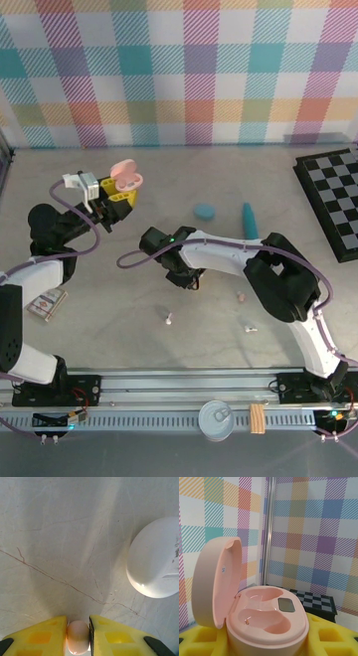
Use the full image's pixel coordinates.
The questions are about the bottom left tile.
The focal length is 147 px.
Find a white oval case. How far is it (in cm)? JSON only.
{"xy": [163, 557], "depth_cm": 7.5}
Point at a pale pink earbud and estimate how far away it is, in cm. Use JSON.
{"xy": [77, 638], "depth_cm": 8.6}
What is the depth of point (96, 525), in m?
0.08
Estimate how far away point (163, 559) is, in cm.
7.5
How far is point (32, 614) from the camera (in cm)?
8.3
